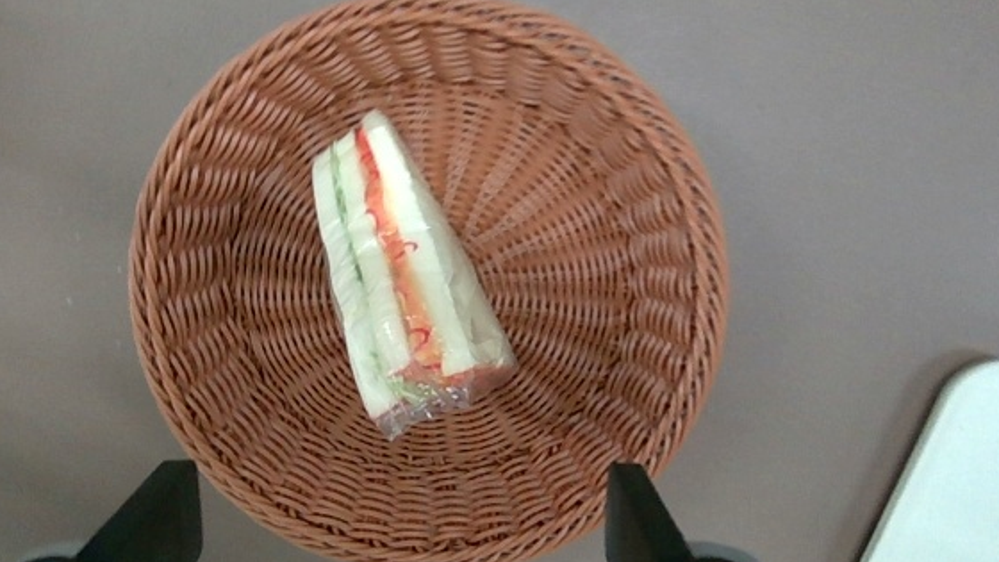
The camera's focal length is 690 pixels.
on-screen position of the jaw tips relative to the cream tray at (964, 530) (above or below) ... above
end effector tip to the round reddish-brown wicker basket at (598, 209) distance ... 236 mm
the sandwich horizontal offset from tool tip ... left by 10 mm
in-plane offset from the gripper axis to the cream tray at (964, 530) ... right by 314 mm, down by 153 mm
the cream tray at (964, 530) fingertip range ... 414 mm
